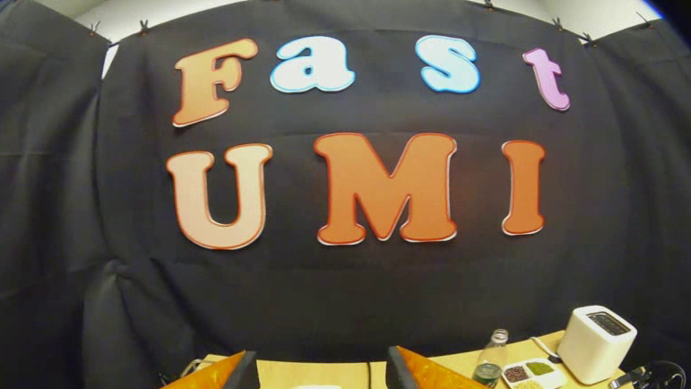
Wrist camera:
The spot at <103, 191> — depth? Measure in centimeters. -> 64.4 cm
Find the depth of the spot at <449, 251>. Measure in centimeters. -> 69.7 cm
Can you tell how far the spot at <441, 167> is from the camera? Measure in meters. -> 0.694 m
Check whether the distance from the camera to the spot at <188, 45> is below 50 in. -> Yes
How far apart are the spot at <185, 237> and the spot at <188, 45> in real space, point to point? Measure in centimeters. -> 70.6 cm
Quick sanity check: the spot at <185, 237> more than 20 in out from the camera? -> Yes
